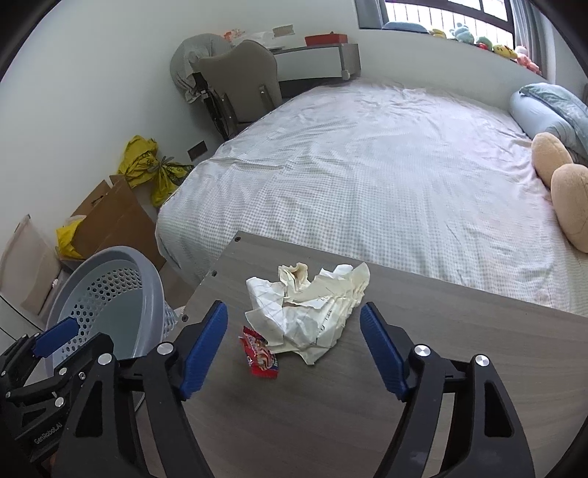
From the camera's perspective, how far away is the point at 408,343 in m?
0.074

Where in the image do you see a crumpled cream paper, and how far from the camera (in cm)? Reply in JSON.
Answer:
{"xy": [308, 305], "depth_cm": 14.3}

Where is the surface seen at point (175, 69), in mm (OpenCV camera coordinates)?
(-745, -1100, 933)

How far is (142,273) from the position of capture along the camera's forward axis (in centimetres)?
21.3

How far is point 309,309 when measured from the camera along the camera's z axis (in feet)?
0.472

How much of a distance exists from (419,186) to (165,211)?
58.6 cm

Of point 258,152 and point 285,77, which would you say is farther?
point 285,77

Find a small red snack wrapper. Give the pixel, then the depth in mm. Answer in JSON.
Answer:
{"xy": [260, 354], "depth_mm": 146}

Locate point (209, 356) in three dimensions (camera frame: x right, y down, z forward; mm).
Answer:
(-36, 47, 83)

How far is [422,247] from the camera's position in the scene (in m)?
0.298

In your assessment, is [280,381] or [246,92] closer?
[280,381]

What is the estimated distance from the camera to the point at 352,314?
17.0 centimetres

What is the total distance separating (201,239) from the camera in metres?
0.417

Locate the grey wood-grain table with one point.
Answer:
[441, 349]

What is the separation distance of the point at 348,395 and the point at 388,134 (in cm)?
63.8

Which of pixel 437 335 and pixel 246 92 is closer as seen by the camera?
pixel 437 335

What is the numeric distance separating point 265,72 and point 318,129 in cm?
54.4

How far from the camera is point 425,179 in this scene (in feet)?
1.291

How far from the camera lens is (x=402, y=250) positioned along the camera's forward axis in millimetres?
307

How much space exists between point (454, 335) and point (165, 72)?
1713 millimetres
